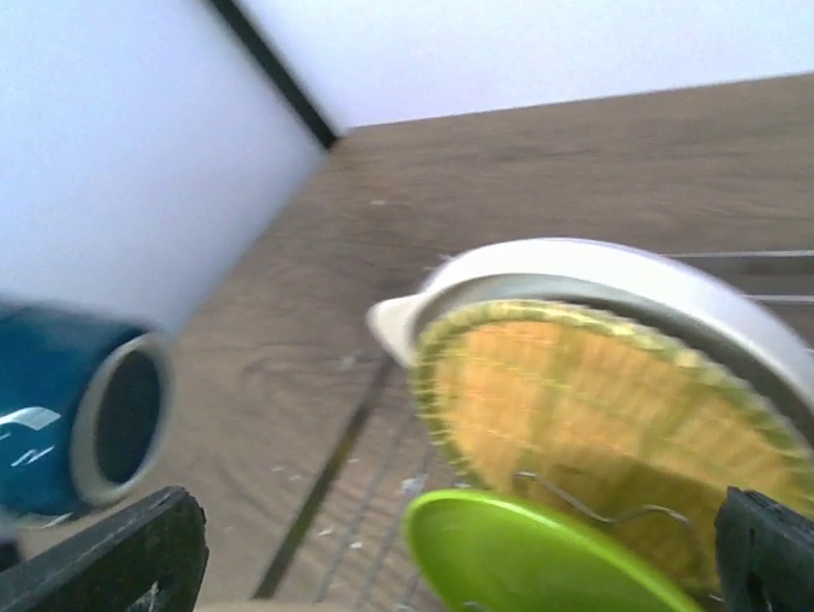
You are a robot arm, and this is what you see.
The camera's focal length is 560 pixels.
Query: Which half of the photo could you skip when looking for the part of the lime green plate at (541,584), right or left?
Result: left
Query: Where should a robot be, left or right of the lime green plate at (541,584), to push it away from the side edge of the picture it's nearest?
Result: right
